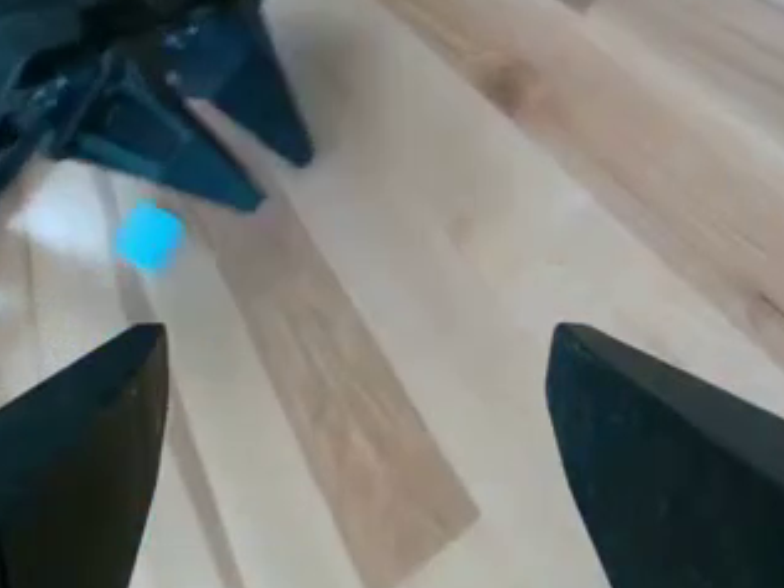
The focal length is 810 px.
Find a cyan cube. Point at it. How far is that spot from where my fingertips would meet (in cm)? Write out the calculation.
Where the fingertips would meet: pixel (365, 365), depth ~ 10.9 cm
Cyan cube: pixel (145, 236), depth ~ 41.3 cm
Ahead = object depth - fingertip depth = 41.3 - 10.9 = 30.4 cm
Right of the fingertips ~ -8.3 cm
Down from the fingertips ~ -1.4 cm
Distance = sqrt(ahead**2 + right**2 + down**2) = sqrt(30.4**2 + (-8.3)**2 + (-1.4)**2) = 31.5 cm
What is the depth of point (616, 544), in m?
0.089
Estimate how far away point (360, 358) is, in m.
0.292
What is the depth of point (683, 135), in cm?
24.3
